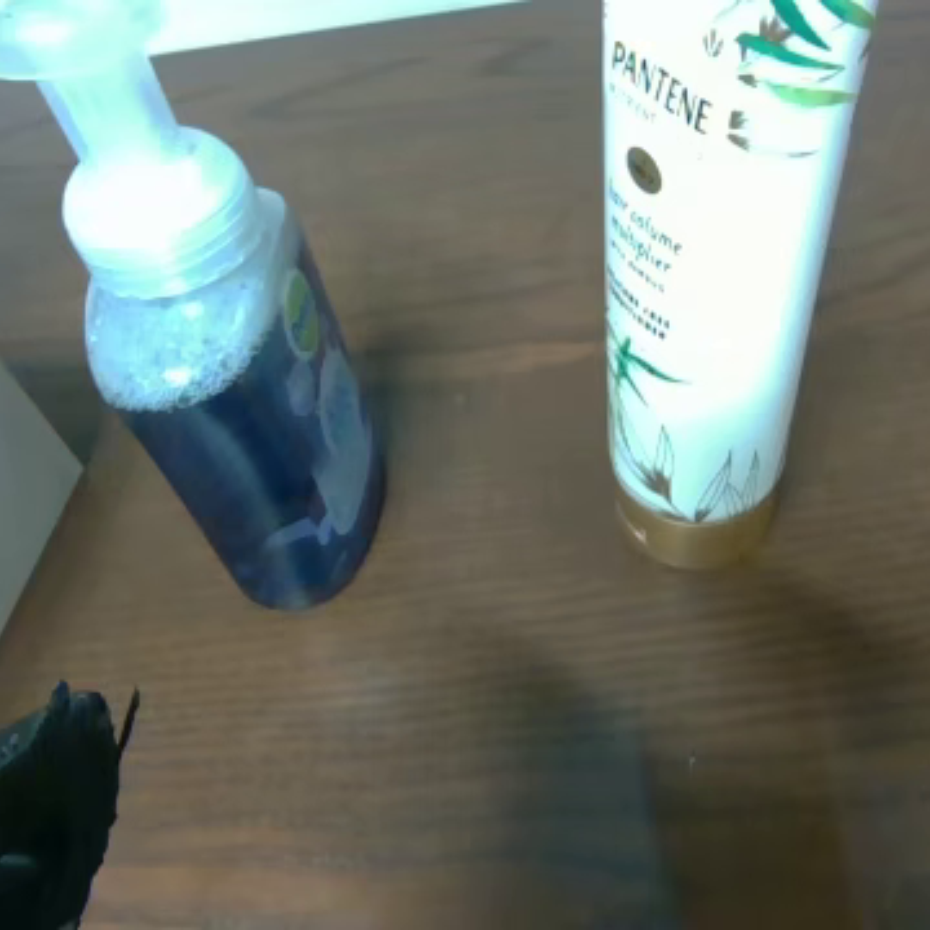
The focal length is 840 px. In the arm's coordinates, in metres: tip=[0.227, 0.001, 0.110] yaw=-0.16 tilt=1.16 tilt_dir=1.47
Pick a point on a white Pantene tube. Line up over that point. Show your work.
White Pantene tube: at (734, 73)
Where the gripper would land: below the image
Error right in the image ~ 0.039 m
Error up in the image ~ 0.103 m
Image right, in the arm's axes = (cos(yaw), sin(yaw)) = (cos(-0.16), sin(-0.16)) = (0.987, -0.159)
Image up, in the arm's axes = (-sin(yaw), cos(yaw)) = (0.159, 0.987)
Move = error right * image right + error up * image up = 0.039 * (0.987, -0.159) + 0.103 * (0.159, 0.987) = (0.055, 0.095) m
New position = tip + move = (0.227, 0.001) + (0.055, 0.095) = (0.282, 0.096) m
Distance to move = sqrt(0.055**2 + 0.095**2) = 0.110 m
Lined up to begin with (within 0.02 m)? 0.110 >= 0.02, so no
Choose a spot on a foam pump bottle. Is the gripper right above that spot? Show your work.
Foam pump bottle: at (213, 339)
Where the gripper would land: below the image
Error right in the image ~ -0.074 m
Error up in the image ~ 0.109 m
Image right, in the arm's axes = (cos(yaw), sin(yaw)) = (cos(-0.16), sin(-0.16)) = (0.987, -0.159)
Image up, in the arm's axes = (-sin(yaw), cos(yaw)) = (0.159, 0.987)
Move = error right * image right + error up * image up = -0.074 * (0.987, -0.159) + 0.109 * (0.159, 0.987) = (-0.056, 0.119) m
New position = tip + move = (0.227, 0.001) + (-0.056, 0.119) = (0.171, 0.120) m
Distance to move = sqrt((-0.056)**2 + 0.119**2) = 0.132 m
Lined up (within 0.02 m)? 0.132 >= 0.02, so no
